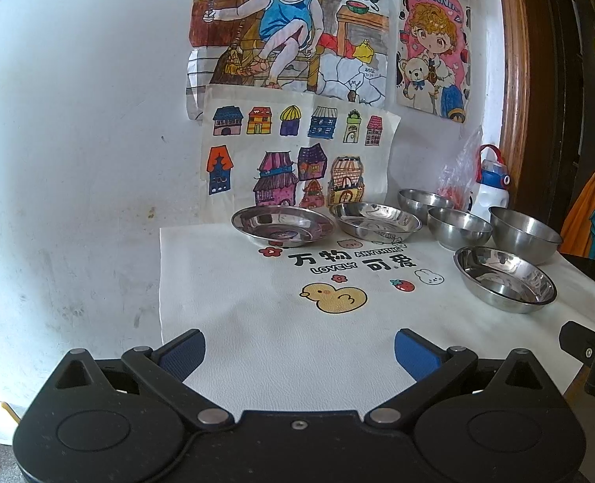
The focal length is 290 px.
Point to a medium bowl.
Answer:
[459, 228]

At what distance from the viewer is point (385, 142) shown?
575 millimetres

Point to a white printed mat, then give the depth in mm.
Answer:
(257,327), 263 mm

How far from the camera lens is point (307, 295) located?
32.0 cm

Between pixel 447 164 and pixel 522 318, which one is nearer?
pixel 522 318

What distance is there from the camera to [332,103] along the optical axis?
0.500m

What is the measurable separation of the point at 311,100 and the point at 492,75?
0.579 m

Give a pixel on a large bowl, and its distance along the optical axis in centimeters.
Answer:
[526, 234], 37.9 centimeters

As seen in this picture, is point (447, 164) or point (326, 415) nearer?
point (326, 415)

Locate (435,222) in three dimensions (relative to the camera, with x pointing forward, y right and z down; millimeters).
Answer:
(455, 232, -35)

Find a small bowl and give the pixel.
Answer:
[423,198]

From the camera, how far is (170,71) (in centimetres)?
37.4

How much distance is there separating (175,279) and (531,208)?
933 millimetres

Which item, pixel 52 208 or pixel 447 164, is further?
pixel 447 164

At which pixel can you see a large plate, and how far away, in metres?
[504,279], 0.376 metres

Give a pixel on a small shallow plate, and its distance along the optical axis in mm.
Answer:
(282,225), 500 mm

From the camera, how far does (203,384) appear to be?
0.195 m

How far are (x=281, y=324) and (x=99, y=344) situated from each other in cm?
47.2

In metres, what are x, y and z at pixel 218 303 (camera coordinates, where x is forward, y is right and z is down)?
(0.294, -0.082, 0.064)

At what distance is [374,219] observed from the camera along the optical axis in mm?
541

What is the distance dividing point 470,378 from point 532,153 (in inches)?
32.60

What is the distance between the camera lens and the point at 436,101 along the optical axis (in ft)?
1.916

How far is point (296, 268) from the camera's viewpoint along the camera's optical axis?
0.373m
